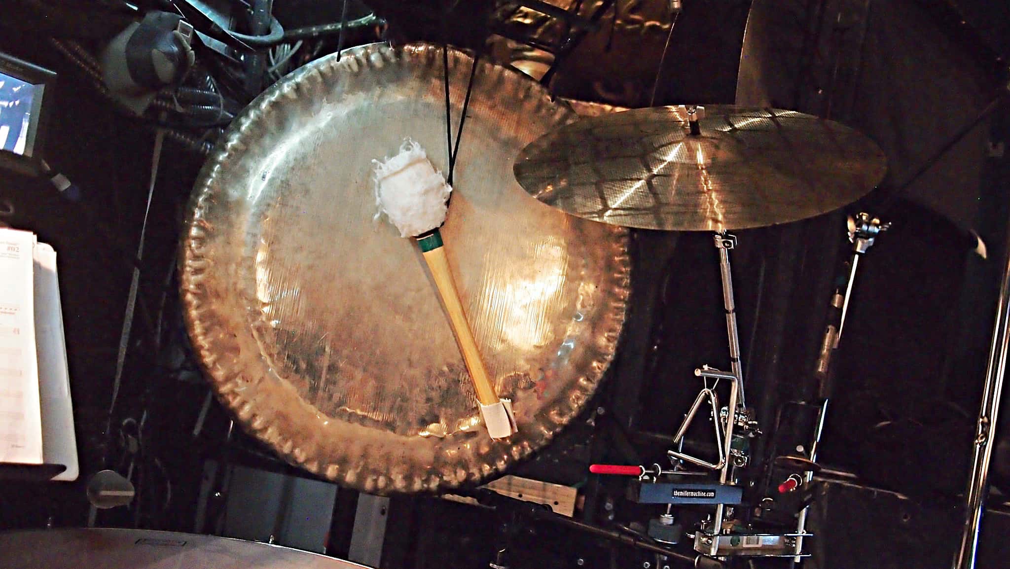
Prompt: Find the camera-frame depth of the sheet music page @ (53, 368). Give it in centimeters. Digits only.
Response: 125.1

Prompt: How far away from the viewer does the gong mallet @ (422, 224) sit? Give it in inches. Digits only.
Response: 48.2

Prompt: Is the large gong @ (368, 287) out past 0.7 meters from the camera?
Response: Yep.

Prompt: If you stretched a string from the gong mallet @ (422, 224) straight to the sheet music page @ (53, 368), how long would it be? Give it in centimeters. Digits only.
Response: 51.3

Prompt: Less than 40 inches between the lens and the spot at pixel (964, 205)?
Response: Nope.

